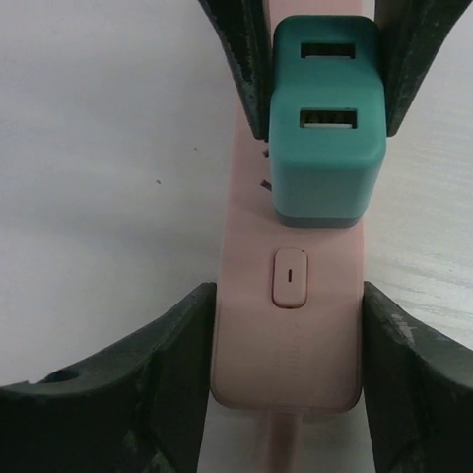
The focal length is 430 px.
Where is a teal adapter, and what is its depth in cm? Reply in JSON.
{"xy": [327, 123], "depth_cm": 9.6}
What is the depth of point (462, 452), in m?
0.060
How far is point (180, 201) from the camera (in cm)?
17.0
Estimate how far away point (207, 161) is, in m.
0.175
